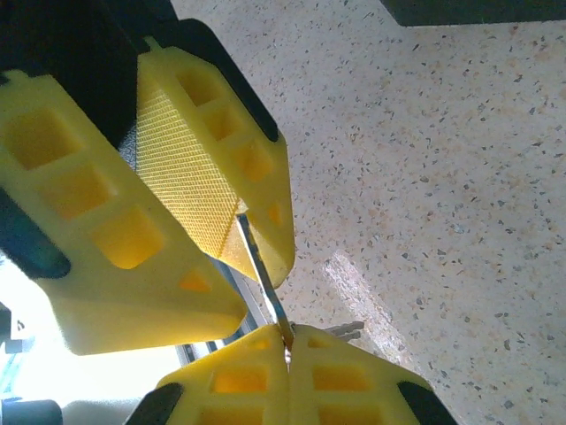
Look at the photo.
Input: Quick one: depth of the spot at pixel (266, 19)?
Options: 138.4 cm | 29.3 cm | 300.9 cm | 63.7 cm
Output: 29.3 cm
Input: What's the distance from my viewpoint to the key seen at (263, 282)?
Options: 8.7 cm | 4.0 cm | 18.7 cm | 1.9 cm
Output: 8.7 cm
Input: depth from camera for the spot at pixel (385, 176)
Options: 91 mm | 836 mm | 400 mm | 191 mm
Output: 191 mm
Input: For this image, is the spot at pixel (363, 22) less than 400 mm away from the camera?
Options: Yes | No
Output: Yes
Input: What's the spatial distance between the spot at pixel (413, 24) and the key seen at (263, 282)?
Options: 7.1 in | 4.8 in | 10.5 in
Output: 7.1 in
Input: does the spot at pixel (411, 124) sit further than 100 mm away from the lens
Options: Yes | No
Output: Yes
